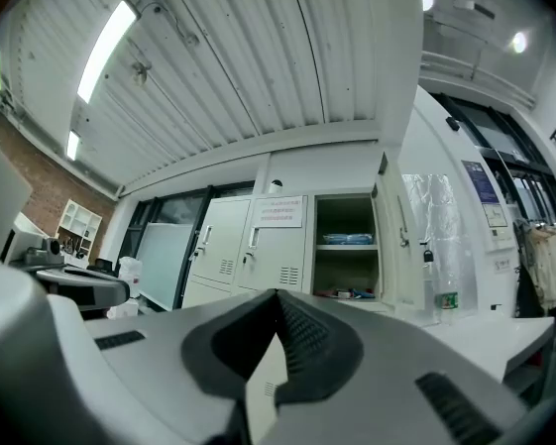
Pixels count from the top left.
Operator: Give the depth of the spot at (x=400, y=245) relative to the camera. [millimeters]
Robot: Approximately 283 millimeters
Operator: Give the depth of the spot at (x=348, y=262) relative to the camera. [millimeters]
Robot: Approximately 843 millimeters
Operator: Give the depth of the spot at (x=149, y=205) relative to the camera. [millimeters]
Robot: Approximately 2838 millimeters
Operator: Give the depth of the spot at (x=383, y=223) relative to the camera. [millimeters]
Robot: Approximately 458 millimeters
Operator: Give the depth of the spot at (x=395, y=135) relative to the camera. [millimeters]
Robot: Approximately 1007 millimeters
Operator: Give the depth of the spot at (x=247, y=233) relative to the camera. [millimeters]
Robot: Approximately 683 millimeters
